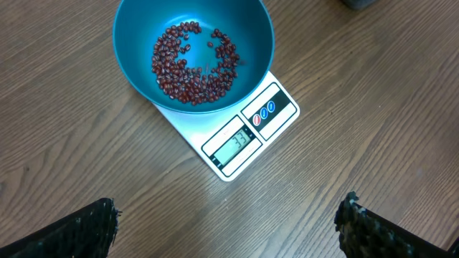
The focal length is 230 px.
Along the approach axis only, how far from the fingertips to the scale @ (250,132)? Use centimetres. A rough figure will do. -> Roughly 21 centimetres.
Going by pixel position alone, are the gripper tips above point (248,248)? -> Yes.
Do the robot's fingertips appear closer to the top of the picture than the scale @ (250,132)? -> No.
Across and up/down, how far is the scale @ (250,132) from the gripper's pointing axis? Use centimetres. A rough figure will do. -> Move the gripper 3 centimetres right and 7 centimetres down.
